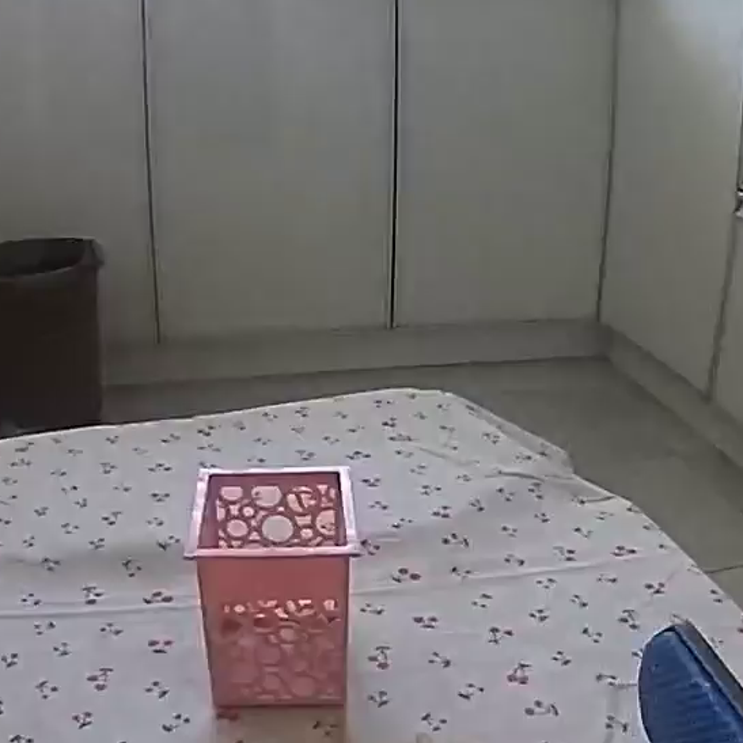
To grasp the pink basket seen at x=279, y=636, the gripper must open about 2.7 inches.
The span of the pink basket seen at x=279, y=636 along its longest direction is 4.8 inches.
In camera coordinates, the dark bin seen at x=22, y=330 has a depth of 42.5 inches.
